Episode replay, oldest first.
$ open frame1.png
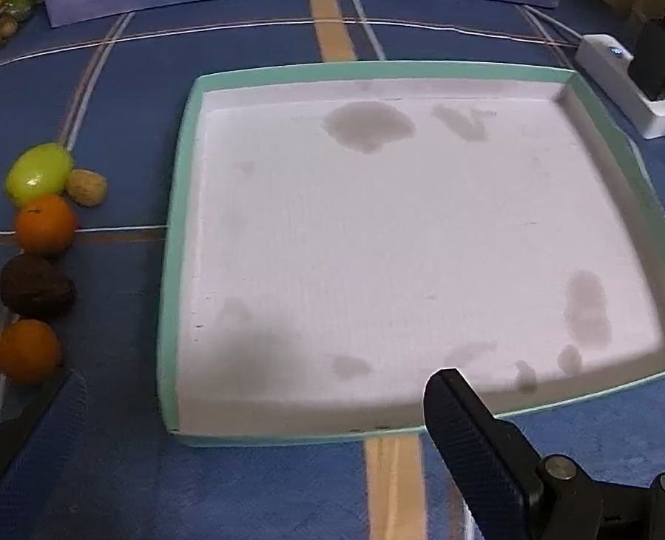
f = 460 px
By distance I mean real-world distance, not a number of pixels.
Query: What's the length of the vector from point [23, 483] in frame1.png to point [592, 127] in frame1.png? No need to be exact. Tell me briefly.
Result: Estimated: 37 centimeters.
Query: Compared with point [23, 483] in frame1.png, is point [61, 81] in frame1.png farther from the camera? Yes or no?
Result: Yes.
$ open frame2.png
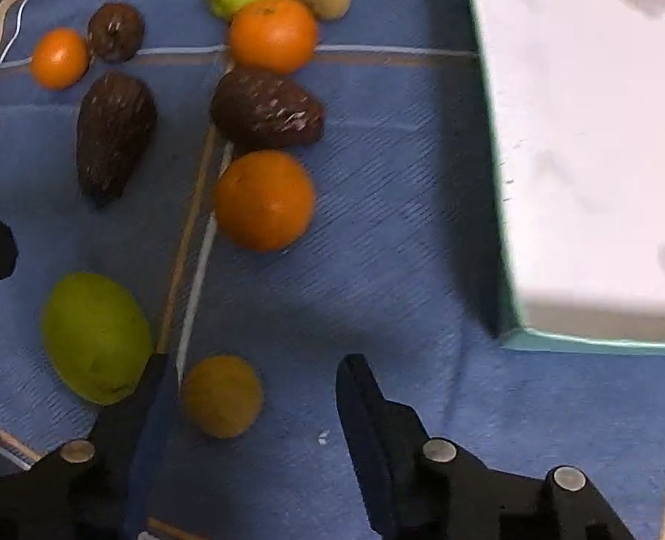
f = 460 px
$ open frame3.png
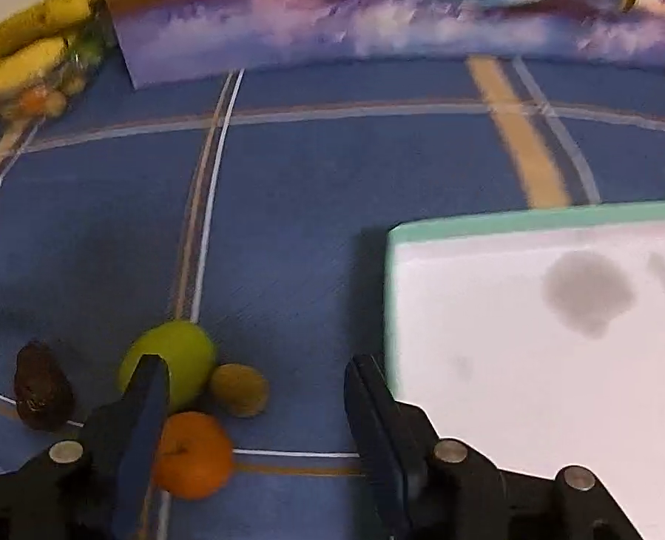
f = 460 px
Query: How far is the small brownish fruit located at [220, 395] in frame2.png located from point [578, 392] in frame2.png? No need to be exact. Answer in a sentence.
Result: They're about 12 centimeters apart.
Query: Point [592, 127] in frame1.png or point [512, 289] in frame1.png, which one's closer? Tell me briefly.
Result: Looks like point [512, 289] in frame1.png.
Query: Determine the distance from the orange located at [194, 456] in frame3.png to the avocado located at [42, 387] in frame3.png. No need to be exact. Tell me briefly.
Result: Just about 9 centimeters.
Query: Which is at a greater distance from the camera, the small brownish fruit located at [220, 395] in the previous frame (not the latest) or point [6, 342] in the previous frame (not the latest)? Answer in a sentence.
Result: Point [6, 342] in the previous frame (not the latest) is farther.
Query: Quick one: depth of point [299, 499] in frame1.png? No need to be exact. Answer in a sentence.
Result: Its depth is about 18 centimeters.
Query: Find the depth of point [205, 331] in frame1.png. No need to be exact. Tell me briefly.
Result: 22 centimeters.
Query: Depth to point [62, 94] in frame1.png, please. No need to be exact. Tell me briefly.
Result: Approximately 31 centimeters.
